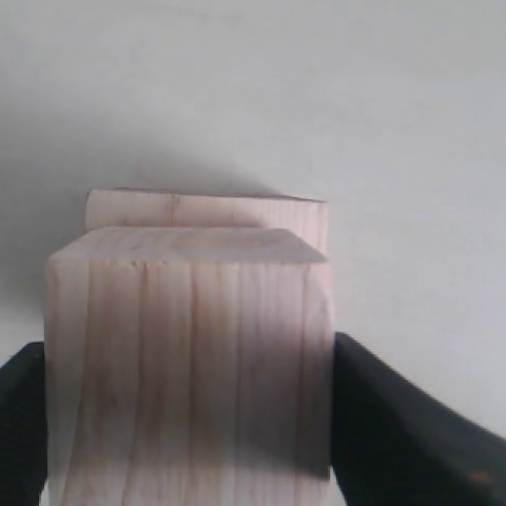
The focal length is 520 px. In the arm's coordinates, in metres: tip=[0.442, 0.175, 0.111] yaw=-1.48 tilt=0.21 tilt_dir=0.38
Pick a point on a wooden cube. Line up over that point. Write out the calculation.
Wooden cube: pixel (190, 336)
Going straight down, the gripper lands at: (184, 379)
Offset right in the image ≈ 0.001 m
Offset up in the image ≈ 0.015 m
Image right, in the arm's axes = (cos(yaw), sin(yaw)) = (cos(-1.48), sin(-1.48)) = (0.091, -0.996)
Image up, in the arm's axes = (-sin(yaw), cos(yaw)) = (0.996, 0.091)
Move = offset right × image right + offset up × image up = 0.001 × (0.091, -0.996) + 0.015 × (0.996, 0.091) = (0.015, 0.000) m
Target = tip + move = (0.442, 0.175) + (0.015, 0.000) = (0.457, 0.175) m
Distance to move = √(0.015² + 0.000²) = 0.015 m
Lined up already (within 0.02 m)? 0.015 < 0.02, so yes
